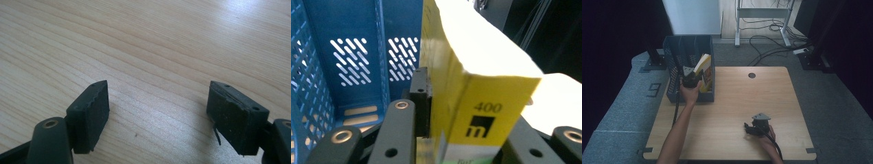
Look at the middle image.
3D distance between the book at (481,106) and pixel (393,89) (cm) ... 29.0
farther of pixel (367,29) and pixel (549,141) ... pixel (367,29)
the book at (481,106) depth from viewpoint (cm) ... 4.6
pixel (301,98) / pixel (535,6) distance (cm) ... 170.2
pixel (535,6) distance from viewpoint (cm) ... 139.1
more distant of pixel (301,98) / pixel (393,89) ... pixel (393,89)
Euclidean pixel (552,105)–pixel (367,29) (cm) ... 43.7
